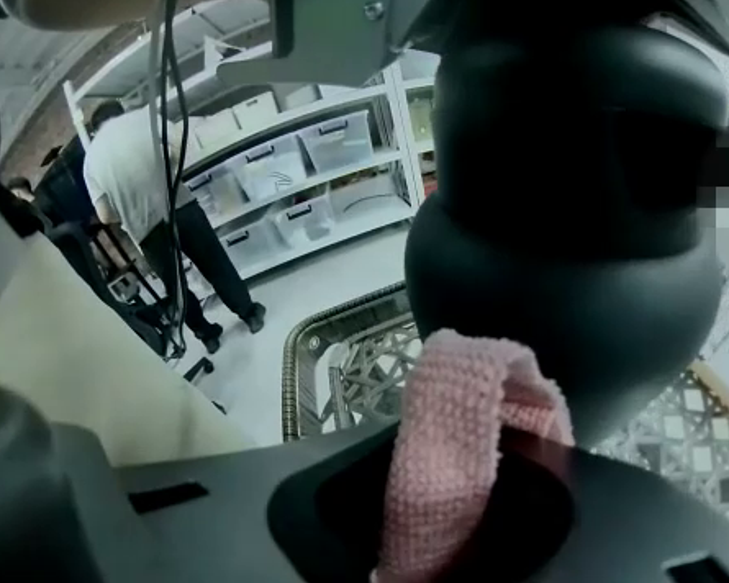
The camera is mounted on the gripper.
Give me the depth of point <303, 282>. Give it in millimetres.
1744
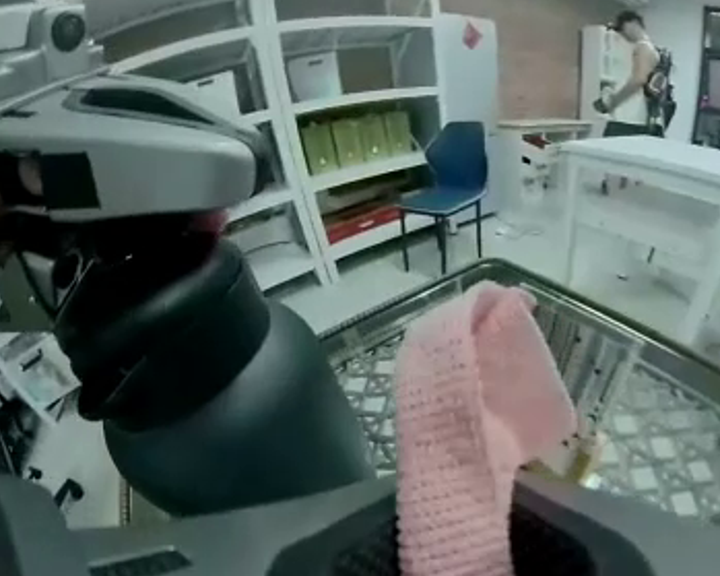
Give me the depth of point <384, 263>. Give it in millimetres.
2048
